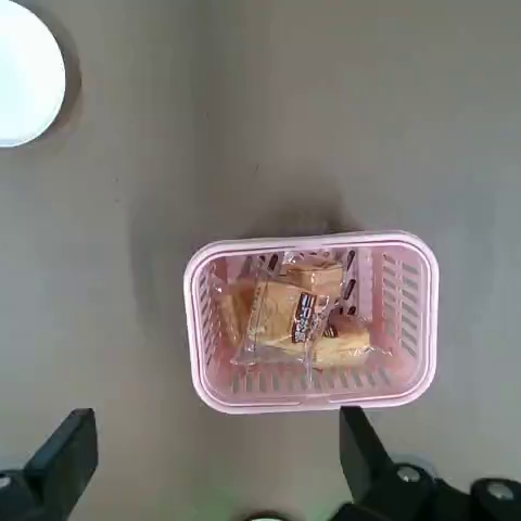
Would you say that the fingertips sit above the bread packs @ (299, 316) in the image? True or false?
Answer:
False.
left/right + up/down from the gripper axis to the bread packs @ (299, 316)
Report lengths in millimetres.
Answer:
Shift 69 mm right and 43 mm down.
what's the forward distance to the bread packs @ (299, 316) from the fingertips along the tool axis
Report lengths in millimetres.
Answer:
Something like 316 mm.
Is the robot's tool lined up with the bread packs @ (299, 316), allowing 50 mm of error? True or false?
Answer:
False.
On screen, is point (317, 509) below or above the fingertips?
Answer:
In the photo, point (317, 509) is below the fingertips.
